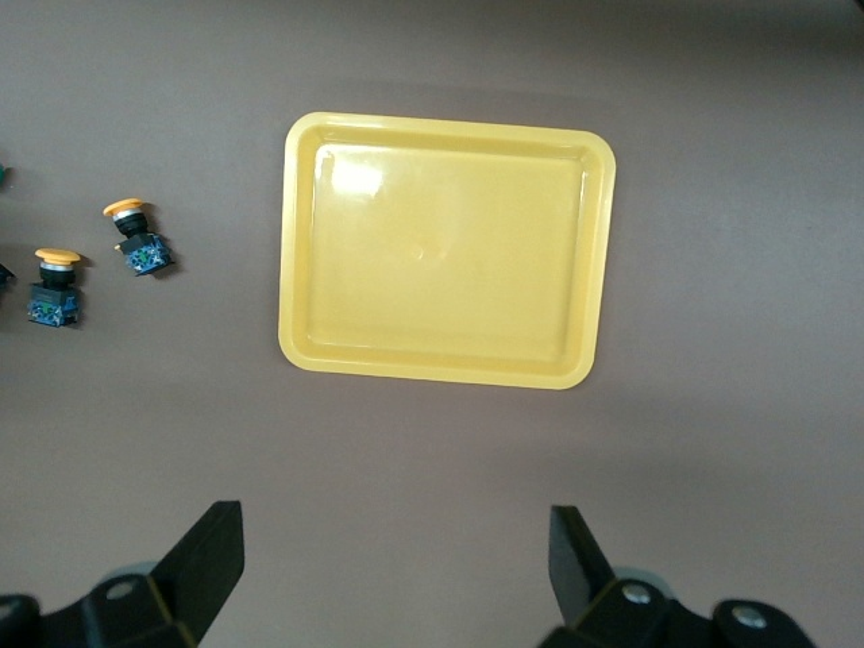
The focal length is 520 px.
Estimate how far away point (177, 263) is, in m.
0.57
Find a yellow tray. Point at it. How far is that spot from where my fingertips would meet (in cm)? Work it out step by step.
Where the fingertips would meet: pixel (401, 516), depth ≈ 16.4 cm
Yellow tray: pixel (447, 250), depth ≈ 56.4 cm
Ahead = object depth − fingertip depth = 56.4 − 16.4 = 40.0 cm
Right of the fingertips ≈ 2.4 cm
Down from the fingertips ≈ -14.1 cm
Distance = √(ahead² + right² + down²) = √(40.0² + 2.4² + (-14.1)²) = 42.5 cm
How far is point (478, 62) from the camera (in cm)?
53.9
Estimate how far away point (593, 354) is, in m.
0.55
